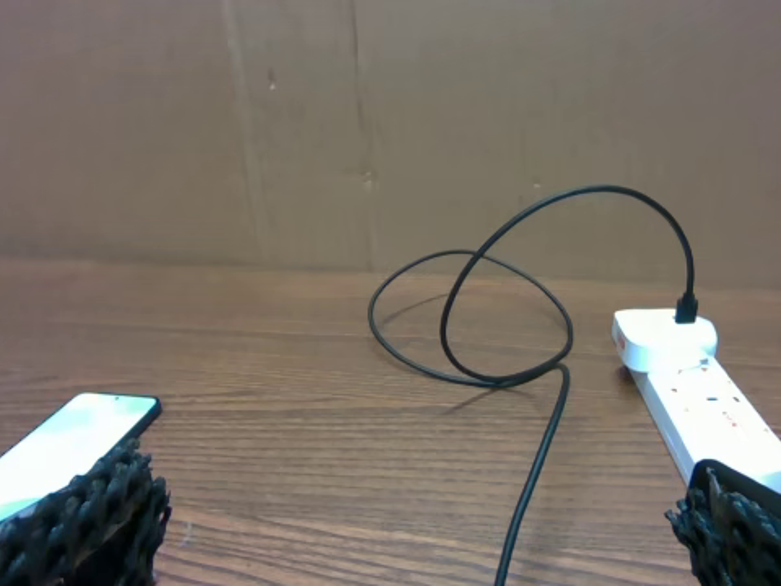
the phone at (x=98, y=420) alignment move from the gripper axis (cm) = left 24.9 / down 17.8
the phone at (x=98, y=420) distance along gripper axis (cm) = 24.1
